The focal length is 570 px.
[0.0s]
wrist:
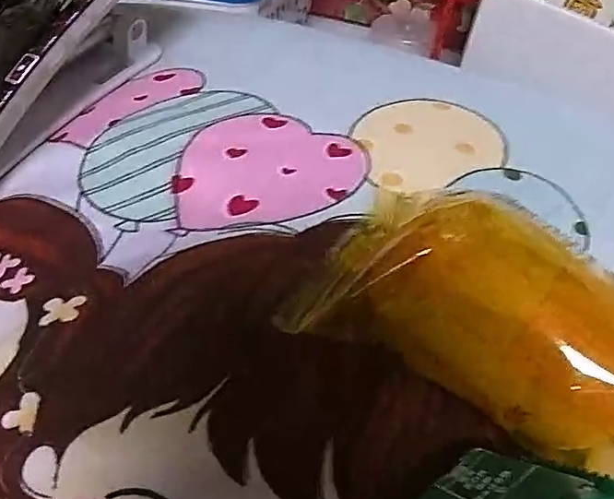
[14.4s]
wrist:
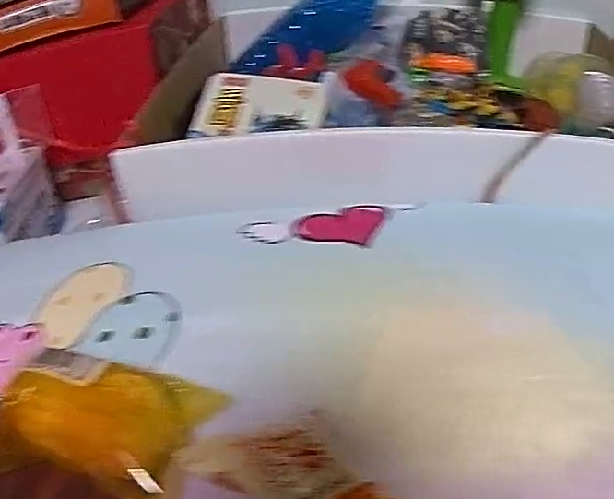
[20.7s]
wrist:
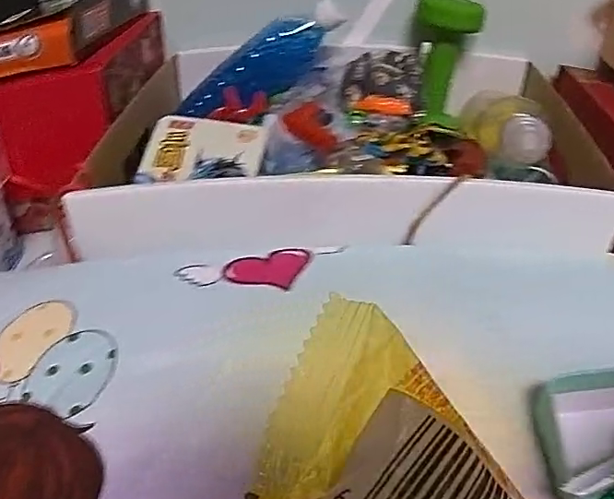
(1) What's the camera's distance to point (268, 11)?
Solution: 61.1 centimetres
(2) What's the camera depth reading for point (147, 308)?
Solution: 33.9 centimetres
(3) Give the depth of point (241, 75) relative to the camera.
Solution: 57.1 centimetres
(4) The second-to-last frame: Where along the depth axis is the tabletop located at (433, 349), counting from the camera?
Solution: 25.9 centimetres
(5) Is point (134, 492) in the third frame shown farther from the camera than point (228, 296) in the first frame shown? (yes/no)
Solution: Yes
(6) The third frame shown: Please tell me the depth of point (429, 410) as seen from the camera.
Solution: 8.3 centimetres
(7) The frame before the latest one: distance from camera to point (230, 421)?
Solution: 24.0 centimetres
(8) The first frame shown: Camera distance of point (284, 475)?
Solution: 12.6 centimetres
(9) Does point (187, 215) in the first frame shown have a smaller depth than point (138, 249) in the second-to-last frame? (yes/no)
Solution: Yes
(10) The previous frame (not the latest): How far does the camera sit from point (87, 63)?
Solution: 44.4 centimetres
